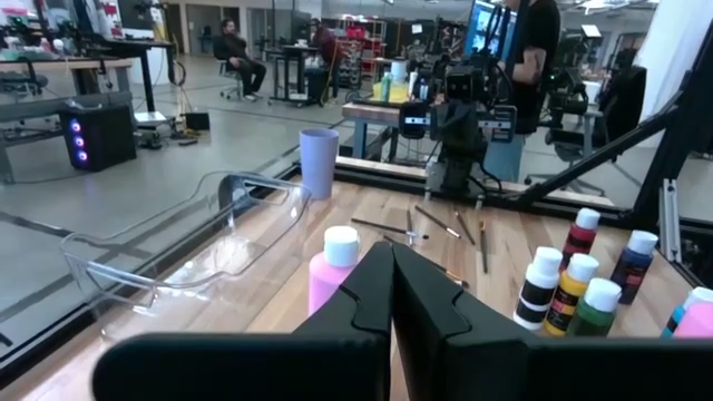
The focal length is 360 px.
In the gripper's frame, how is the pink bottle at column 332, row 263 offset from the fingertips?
left by 0.031 m, then down by 0.082 m, then forward by 0.148 m
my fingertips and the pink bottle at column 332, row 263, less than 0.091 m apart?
nope
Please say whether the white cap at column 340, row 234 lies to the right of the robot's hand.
nope
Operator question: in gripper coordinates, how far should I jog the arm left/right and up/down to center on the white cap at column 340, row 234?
left by 0.025 m, then down by 0.061 m
